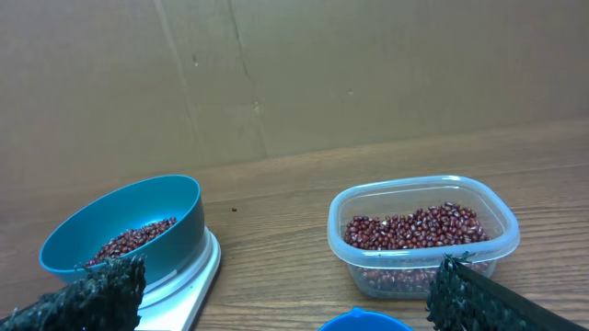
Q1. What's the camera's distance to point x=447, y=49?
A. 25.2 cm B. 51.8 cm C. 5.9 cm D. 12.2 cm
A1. B. 51.8 cm

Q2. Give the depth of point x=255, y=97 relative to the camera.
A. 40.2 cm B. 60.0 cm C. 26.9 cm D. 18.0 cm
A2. B. 60.0 cm

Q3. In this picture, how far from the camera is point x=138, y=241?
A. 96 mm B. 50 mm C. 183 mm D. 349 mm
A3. D. 349 mm

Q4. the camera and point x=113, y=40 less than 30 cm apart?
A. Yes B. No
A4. B. No

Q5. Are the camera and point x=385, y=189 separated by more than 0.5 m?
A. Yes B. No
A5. B. No

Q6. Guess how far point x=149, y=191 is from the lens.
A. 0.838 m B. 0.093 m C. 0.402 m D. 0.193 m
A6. C. 0.402 m

